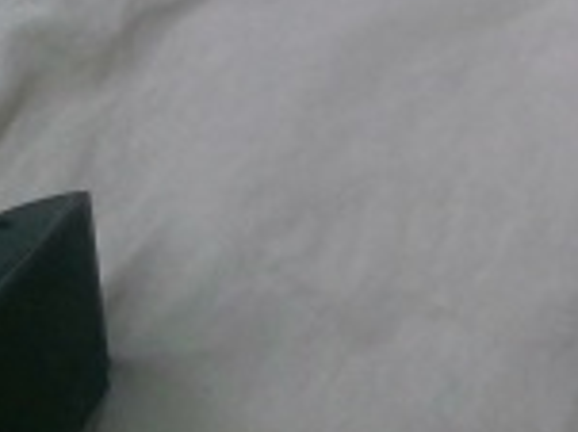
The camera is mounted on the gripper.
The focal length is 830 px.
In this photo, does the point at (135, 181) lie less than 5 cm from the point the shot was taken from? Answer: No.
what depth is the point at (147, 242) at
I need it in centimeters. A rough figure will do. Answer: Roughly 9 cm.
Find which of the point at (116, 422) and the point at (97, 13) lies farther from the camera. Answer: The point at (97, 13).
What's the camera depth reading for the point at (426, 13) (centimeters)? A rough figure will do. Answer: Roughly 10 cm.
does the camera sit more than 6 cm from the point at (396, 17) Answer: Yes.
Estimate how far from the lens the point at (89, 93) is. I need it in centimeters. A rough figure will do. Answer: Roughly 11 cm.
